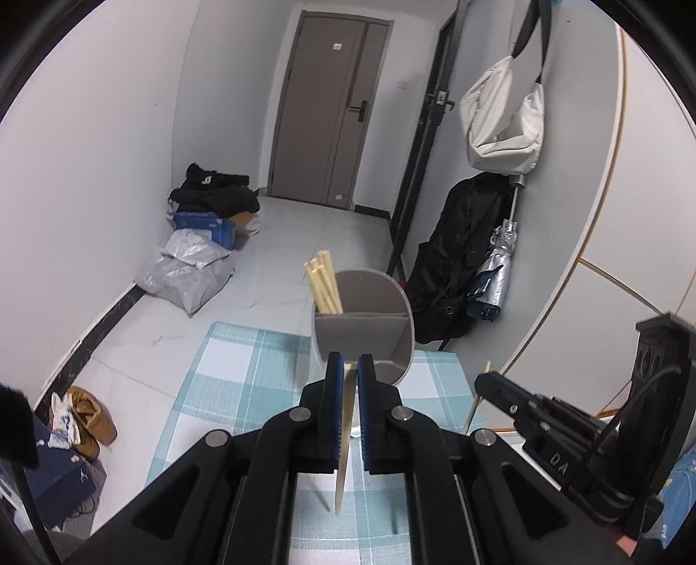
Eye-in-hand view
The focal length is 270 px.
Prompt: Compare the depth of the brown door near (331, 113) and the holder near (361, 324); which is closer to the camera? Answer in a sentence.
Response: Comparing how far the brown door near (331, 113) and the holder near (361, 324) are from the camera, the nearer is the holder.

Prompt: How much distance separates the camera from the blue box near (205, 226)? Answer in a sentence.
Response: The z-distance from the camera to the blue box near (205, 226) is 116.6 cm.

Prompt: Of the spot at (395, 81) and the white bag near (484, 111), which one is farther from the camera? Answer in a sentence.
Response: Of the white bag near (484, 111) and the spot at (395, 81), the one sitting further away is the spot at (395, 81).

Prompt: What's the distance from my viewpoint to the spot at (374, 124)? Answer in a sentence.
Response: From the viewpoint of this photo, the spot at (374, 124) is 205.2 cm away.

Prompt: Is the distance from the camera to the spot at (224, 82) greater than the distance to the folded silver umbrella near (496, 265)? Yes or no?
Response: Yes

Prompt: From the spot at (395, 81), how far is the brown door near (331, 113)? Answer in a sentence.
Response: The vector from the spot at (395, 81) to the brown door near (331, 113) has a length of 66.3 cm.

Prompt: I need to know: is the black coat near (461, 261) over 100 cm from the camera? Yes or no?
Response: No

